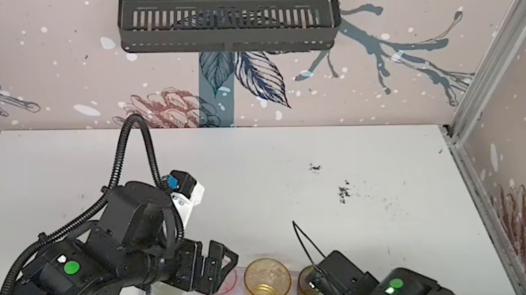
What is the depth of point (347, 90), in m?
1.191
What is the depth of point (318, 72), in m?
1.158
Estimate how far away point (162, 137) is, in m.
1.251
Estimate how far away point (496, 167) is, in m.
1.115
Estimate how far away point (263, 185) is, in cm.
112.1
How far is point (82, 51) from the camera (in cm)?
109.7
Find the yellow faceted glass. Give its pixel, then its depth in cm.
(265, 283), 94.1 cm
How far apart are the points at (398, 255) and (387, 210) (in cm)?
11.1
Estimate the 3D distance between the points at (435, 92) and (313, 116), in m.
0.291
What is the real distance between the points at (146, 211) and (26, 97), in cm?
78.3
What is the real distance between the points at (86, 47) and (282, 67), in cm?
44.0
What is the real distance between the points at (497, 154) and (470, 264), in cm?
27.7
